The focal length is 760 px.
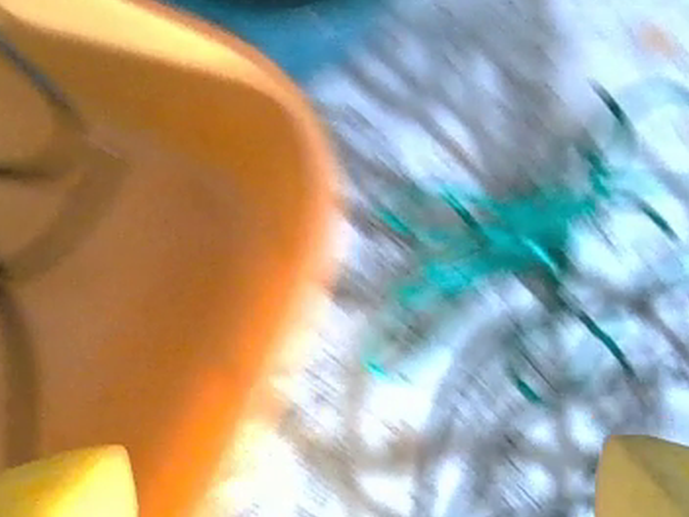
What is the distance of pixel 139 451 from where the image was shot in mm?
224

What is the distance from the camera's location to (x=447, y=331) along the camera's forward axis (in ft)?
0.803

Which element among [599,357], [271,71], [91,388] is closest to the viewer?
[271,71]

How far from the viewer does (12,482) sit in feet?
0.273

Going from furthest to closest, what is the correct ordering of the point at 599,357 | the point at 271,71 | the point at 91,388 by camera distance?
the point at 599,357 > the point at 91,388 > the point at 271,71

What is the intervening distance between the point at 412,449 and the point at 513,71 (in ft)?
0.451

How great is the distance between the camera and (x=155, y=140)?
0.242 meters

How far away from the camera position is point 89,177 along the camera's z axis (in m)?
0.242

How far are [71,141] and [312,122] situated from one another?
9.8cm

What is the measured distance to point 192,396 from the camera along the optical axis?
0.229 meters

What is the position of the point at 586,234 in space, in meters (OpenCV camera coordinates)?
(0.082, -0.009, 0.259)

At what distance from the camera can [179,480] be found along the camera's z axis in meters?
0.221

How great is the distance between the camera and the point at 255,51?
19.1 centimetres

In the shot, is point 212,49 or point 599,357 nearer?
point 212,49

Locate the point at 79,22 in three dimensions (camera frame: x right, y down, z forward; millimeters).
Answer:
(-73, -65, 205)

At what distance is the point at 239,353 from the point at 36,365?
59mm

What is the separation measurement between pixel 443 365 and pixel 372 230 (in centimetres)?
4.9

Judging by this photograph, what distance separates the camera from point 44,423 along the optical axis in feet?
0.730

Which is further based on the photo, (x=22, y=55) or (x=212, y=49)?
(x=22, y=55)

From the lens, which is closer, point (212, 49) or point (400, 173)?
point (212, 49)

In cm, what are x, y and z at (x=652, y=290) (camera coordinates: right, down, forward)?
(10.4, 1.1, 25.6)

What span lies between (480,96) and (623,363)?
0.102 m
